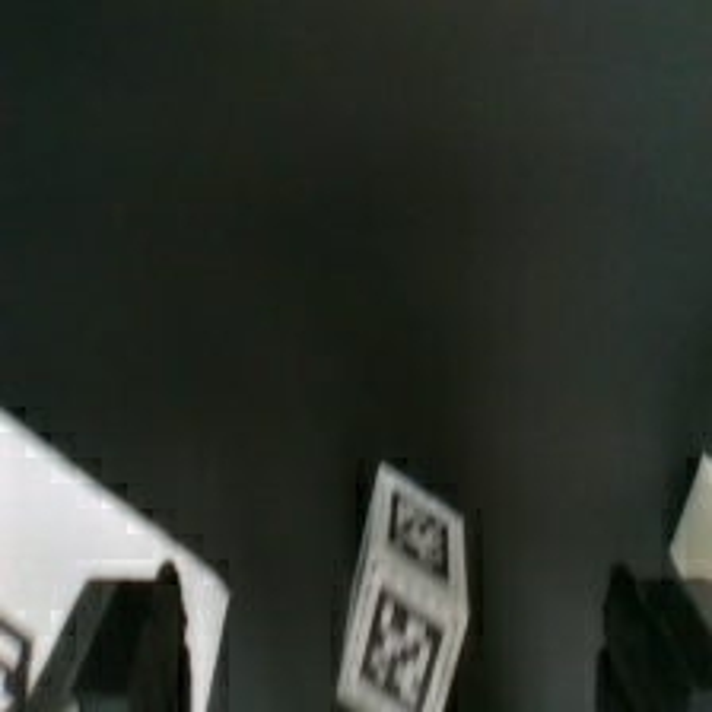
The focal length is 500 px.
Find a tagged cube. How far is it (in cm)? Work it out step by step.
Position in the image: (408, 589)
Endpoints: (355, 584), (465, 602)
Size in pixels = √((465 - 355)² + (602 - 584)²) = 111 px
Real size ≈ 3.2 cm
Distance = focal length · real size / size in pixels = 500 · 3.2 / 111 = 14.4 cm
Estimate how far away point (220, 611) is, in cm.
19.3
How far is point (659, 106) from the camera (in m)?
0.145
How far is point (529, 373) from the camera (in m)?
0.163
